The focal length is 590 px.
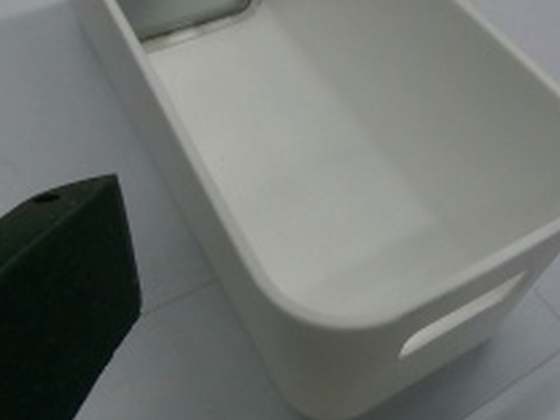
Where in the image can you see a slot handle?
(464, 319)

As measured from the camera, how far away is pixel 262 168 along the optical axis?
0.259m

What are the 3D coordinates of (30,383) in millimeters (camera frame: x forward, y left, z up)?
(72, 28, -20)

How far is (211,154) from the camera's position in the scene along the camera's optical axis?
0.264 m

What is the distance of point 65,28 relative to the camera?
1.045 feet

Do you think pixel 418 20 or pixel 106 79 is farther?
pixel 106 79

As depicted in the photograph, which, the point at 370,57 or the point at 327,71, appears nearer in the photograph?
the point at 370,57

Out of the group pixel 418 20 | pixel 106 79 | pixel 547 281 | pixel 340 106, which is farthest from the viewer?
pixel 106 79

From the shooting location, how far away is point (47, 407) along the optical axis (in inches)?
2.94

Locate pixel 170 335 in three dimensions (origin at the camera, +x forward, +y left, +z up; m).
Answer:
(0.218, 0.038, -0.045)

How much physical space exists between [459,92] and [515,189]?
0.038m

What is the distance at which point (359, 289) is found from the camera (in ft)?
0.727

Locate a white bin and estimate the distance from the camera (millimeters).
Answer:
[380, 179], 250 millimeters

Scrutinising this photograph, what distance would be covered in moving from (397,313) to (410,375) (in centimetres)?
7.4

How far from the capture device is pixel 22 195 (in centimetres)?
25.8

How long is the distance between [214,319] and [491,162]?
114mm

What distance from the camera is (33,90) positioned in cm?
29.3

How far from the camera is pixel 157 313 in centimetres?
22.3

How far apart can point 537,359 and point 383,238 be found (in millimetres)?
76
